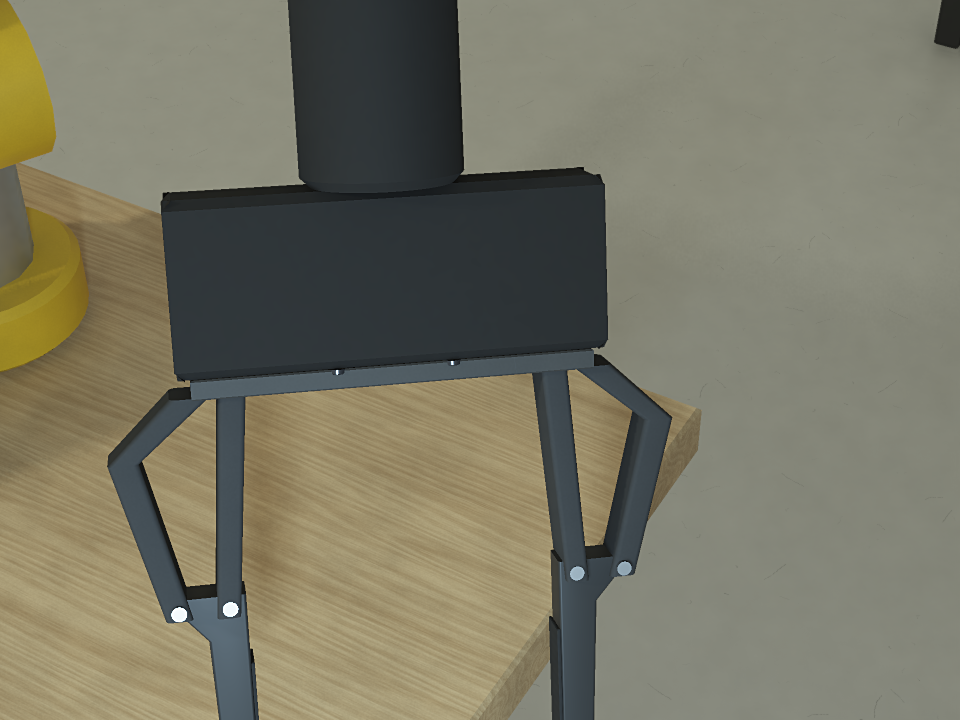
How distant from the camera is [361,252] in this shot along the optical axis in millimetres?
478

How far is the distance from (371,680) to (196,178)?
71.46 inches

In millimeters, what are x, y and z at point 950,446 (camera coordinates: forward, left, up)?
(1960, -549, -101)

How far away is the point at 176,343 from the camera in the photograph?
474 mm

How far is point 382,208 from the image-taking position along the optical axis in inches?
18.76

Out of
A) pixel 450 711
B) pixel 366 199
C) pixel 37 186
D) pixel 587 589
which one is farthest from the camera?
pixel 37 186

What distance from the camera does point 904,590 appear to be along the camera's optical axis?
1.790 metres

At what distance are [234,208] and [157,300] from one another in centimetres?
39.8

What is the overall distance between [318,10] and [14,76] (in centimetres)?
33.2

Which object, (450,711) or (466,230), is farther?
(450,711)

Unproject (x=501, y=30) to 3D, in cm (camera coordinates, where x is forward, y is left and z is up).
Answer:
(272.0, -3.5, 53.4)

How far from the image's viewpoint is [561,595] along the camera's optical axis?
52.0 cm

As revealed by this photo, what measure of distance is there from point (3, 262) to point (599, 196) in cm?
40.9

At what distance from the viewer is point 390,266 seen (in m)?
0.481

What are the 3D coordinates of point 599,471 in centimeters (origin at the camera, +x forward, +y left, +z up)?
(75.6, -5.4, -5.0)

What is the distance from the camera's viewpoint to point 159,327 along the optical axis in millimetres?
838

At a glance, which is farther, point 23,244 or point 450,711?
point 23,244

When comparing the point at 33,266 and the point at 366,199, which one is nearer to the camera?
the point at 366,199

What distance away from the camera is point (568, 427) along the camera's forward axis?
50.5 centimetres

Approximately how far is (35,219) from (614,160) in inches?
64.80

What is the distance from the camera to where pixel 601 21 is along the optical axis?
2740 mm

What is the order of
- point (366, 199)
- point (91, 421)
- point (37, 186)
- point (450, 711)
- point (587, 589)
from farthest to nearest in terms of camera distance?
1. point (37, 186)
2. point (91, 421)
3. point (450, 711)
4. point (587, 589)
5. point (366, 199)

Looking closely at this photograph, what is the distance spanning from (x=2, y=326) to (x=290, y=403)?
0.462 ft
